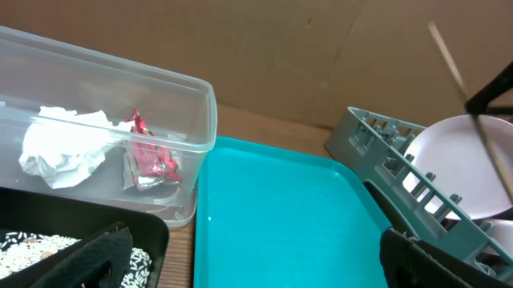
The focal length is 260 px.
### How far are the gripper fingertips from the white napkin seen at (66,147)?
roughly 229 millimeters

